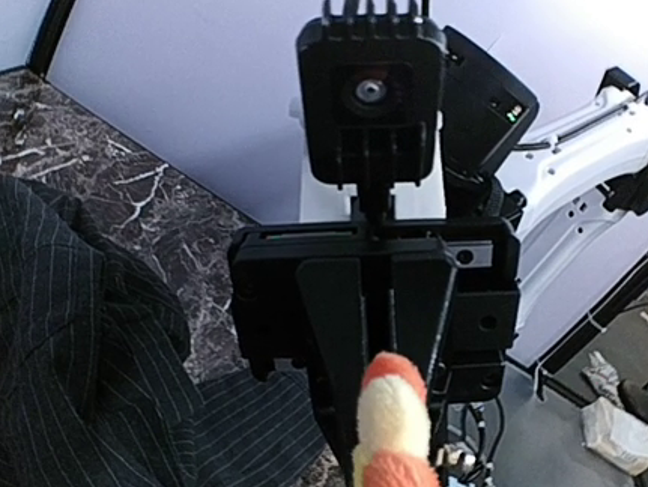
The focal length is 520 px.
Along the viewing direction, how far away is point (x=149, y=18)? Roughly is fine. Tell me briefly.
Answer:
0.70 metres from the camera.
Would you say point (x=87, y=316) lies more than 0.4 metres from where the camera is?
Answer:
No
Now determine: point (x=277, y=24) or point (x=418, y=311), which is farther from the camera? Answer in a sentence.
Answer:
Point (x=277, y=24) is deeper.
Which of point (x=26, y=332) or point (x=15, y=169) is the shorter distance from the camera? Answer in a sentence.
Answer:
The closer one is point (x=26, y=332).
Is point (x=587, y=444) in excess of 0.3 metres from the lens?
Answer:
Yes
